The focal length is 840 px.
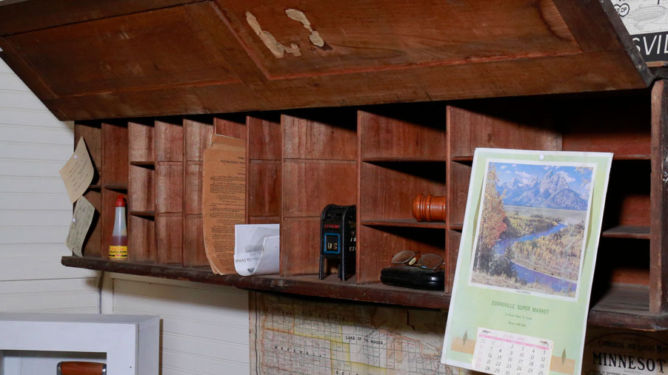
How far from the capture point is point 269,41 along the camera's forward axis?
2.68 m

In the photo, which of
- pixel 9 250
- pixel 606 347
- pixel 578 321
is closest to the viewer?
pixel 578 321

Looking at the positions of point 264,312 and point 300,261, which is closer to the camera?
point 300,261

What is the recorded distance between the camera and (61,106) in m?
3.79

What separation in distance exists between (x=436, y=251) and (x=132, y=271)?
127cm

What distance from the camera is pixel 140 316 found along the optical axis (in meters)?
4.09

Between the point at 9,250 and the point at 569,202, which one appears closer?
the point at 569,202

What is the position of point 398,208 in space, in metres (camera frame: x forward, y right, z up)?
(2.86, 0.22, -0.07)

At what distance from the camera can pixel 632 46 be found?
6.47ft

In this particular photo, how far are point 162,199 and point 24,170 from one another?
106cm

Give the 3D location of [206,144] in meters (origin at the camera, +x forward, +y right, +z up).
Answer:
(3.34, -0.50, 0.17)

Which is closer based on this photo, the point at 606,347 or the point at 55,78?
the point at 606,347

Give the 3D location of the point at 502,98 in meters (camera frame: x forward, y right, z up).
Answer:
(2.49, 0.51, 0.27)

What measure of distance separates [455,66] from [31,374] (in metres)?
2.62

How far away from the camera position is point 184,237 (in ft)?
11.0

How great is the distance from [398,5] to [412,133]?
0.67 metres

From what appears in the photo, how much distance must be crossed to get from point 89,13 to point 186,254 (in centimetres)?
97

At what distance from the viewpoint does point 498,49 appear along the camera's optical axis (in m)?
2.19

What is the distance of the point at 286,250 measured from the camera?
295 cm

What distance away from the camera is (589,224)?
213cm

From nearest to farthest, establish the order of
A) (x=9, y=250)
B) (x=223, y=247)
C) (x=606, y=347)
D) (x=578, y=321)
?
(x=578, y=321) < (x=606, y=347) < (x=223, y=247) < (x=9, y=250)

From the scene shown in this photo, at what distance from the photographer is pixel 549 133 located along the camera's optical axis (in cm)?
268

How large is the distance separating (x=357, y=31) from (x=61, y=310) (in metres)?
2.59
